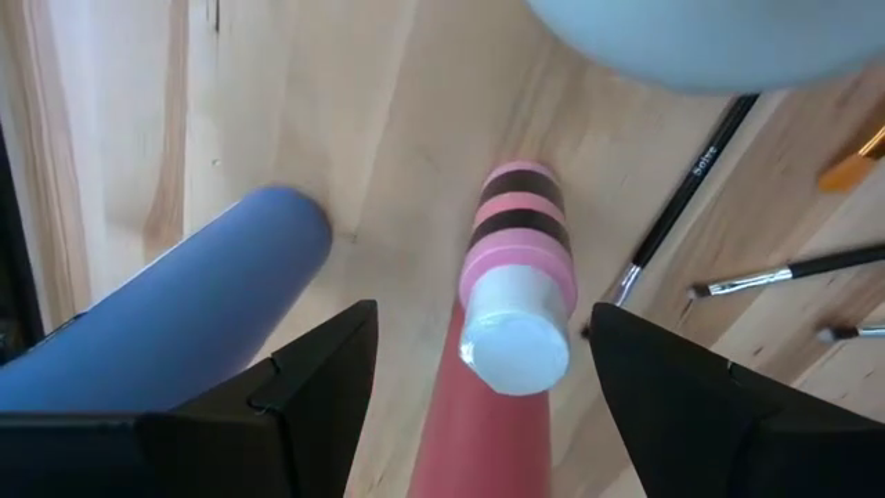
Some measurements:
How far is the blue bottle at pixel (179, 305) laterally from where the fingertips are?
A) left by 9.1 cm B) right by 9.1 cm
A

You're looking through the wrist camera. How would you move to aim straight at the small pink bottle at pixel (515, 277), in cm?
Right by 0.7 cm; up by 1.1 cm.

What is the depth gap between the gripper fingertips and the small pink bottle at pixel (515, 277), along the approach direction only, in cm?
0.7 cm.

